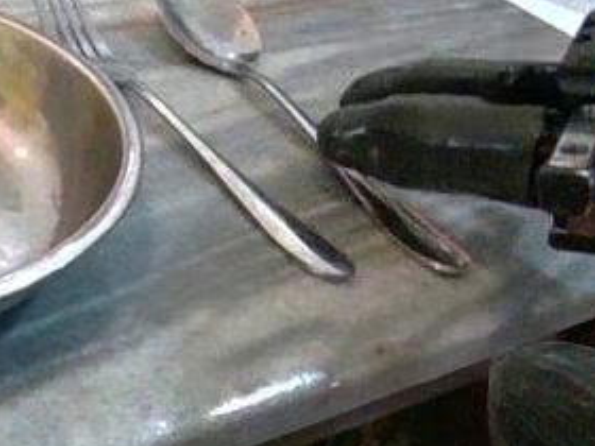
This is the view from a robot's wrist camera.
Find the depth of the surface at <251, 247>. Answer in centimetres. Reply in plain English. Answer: Close to 25.7 cm.
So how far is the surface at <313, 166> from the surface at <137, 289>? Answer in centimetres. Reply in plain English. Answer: Best guess: 10.0 cm.
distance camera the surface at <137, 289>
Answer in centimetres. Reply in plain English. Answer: It's about 22.7 cm away.
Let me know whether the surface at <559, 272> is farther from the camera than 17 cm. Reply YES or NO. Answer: YES
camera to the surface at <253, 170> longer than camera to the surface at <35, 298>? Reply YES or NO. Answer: YES
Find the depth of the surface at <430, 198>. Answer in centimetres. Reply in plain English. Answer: Depth: 31.1 cm.
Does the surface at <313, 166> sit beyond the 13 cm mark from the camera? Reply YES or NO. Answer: YES
